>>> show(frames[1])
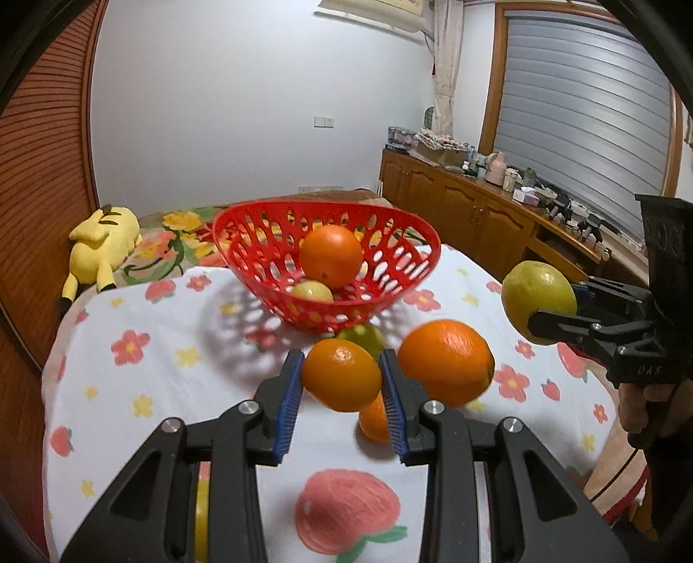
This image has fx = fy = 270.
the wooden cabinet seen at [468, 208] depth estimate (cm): 150
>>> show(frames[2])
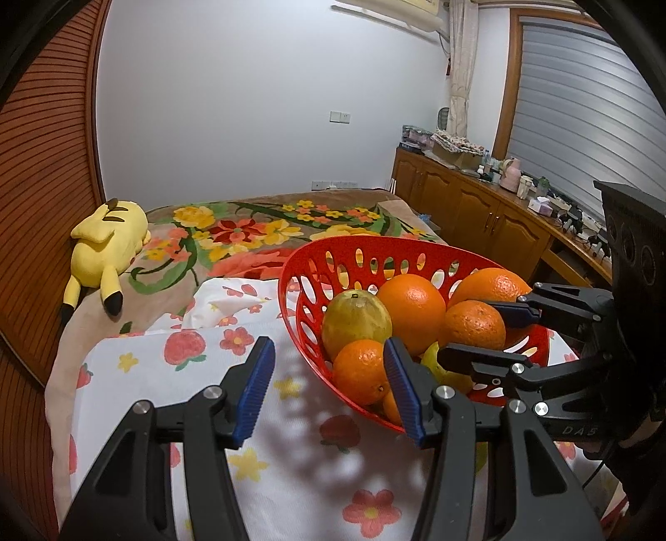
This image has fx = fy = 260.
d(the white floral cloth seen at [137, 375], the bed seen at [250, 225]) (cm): 90
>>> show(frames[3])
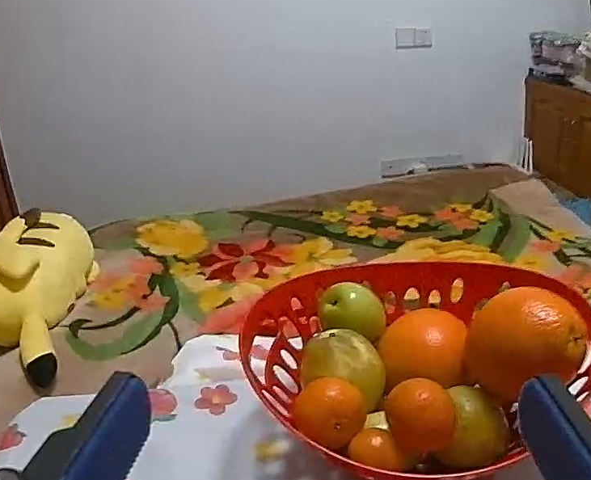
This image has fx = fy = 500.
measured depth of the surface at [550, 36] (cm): 191
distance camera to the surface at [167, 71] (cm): 194
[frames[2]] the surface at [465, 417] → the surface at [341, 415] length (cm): 16
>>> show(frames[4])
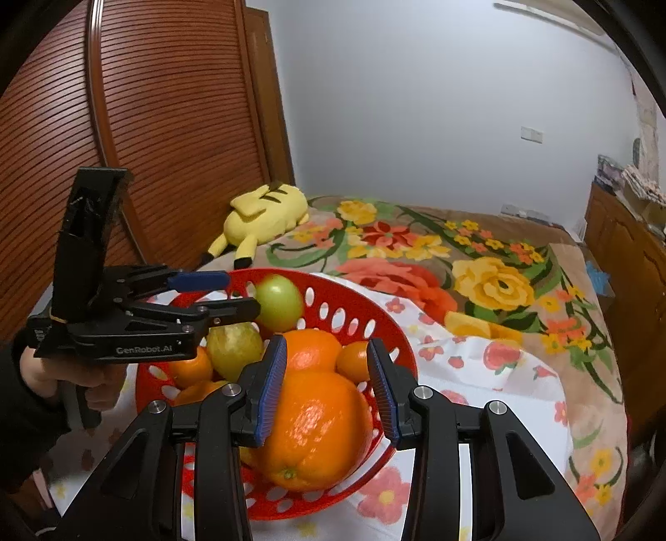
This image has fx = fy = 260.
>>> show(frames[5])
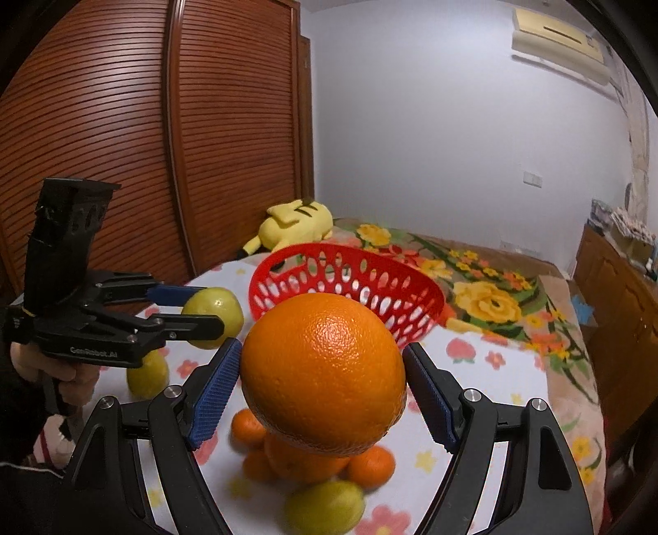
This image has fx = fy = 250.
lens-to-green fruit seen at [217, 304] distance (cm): 18
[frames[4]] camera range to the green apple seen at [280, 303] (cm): 24
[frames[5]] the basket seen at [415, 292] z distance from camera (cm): 34
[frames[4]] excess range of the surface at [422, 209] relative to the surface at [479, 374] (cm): 77
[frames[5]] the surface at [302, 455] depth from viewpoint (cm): 15
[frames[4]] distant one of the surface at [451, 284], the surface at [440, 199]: surface at [440, 199]
